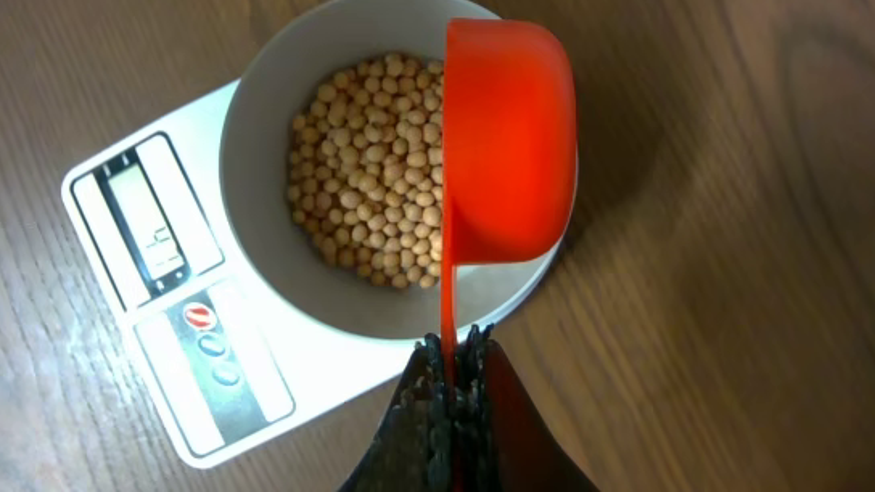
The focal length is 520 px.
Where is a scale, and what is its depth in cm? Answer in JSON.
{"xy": [248, 369], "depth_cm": 23.1}
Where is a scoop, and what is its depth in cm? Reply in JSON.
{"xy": [509, 95], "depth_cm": 11.2}
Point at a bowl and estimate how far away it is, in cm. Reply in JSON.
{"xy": [380, 20], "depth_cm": 18.9}
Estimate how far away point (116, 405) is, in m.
0.249
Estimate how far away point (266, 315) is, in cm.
23.0
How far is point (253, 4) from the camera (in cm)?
26.4
